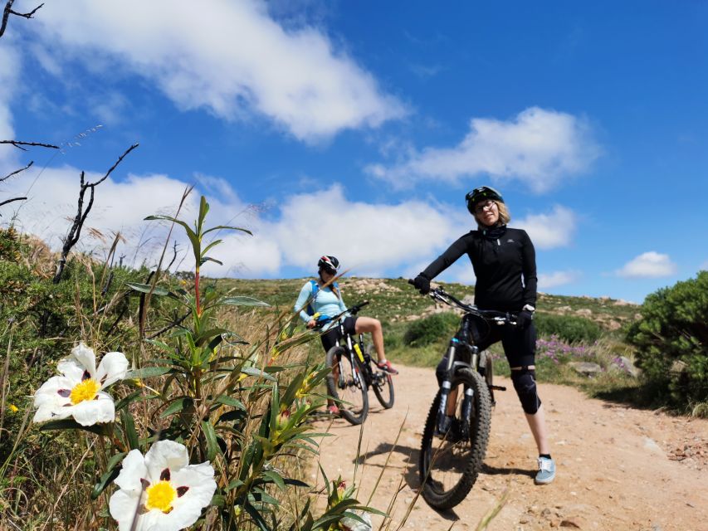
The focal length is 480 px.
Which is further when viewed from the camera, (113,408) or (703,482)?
(703,482)

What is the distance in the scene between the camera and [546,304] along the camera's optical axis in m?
33.5

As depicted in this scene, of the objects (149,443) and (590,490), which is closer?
(149,443)

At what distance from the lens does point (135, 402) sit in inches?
112

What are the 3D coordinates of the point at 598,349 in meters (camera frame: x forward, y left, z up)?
(10.58, -5.41, -1.86)

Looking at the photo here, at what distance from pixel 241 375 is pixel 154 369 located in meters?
0.29

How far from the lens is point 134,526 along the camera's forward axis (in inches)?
39.9

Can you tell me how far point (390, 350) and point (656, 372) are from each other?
755 cm

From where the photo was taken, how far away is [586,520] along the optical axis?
3.19 metres

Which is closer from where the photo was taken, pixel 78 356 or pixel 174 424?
pixel 78 356

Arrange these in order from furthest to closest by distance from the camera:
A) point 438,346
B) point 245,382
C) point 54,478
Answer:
point 438,346 → point 245,382 → point 54,478

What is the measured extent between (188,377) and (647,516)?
340 centimetres

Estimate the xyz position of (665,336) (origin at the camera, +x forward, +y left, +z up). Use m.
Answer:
(7.23, -4.69, -1.07)

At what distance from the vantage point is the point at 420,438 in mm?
5234

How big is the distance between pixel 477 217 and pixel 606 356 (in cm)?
772

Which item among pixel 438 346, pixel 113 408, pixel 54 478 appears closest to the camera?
pixel 113 408

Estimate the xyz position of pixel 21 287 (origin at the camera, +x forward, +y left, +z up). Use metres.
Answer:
(2.81, 1.95, -0.13)

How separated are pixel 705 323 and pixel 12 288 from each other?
7930 millimetres

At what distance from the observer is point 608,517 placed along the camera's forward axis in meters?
3.26

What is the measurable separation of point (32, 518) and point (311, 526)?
4.68 feet

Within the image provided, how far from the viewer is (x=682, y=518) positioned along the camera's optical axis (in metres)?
3.25

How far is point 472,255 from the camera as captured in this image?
426 cm

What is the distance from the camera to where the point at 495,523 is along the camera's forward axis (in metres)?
3.27
